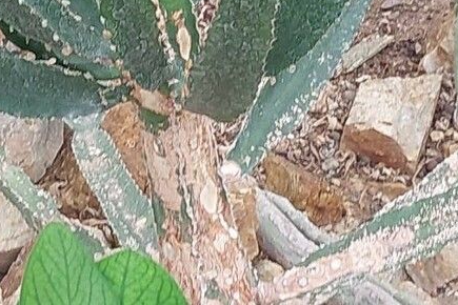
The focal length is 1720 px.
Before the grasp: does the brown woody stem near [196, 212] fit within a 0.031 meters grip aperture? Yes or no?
no

